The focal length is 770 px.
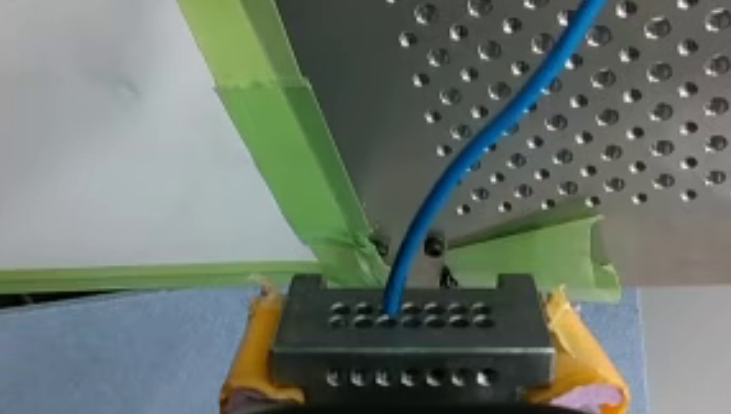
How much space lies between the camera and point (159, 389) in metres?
0.522

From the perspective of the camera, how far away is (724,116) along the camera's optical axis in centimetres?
29.8

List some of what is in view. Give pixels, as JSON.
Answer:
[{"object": "blue cable", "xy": [535, 83]}]

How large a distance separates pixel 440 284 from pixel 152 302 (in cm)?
19.8

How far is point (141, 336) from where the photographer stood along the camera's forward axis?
0.509 metres

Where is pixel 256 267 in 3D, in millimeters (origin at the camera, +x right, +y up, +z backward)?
(-63, -35, -450)

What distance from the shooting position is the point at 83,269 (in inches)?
19.30

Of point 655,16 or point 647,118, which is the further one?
point 647,118

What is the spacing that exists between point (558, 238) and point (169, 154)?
194 mm

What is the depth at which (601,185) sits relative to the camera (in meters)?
0.340

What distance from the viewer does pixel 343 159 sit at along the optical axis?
1.178 ft

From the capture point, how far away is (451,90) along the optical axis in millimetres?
319

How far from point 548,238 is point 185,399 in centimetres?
28.4

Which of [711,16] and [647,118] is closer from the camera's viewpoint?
[711,16]

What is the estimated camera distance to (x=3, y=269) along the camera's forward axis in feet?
1.672

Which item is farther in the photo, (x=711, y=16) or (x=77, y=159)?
(x=77, y=159)

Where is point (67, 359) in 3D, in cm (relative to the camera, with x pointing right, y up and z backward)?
(-19.8, -10.2, -52.3)

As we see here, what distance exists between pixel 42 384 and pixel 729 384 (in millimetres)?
598
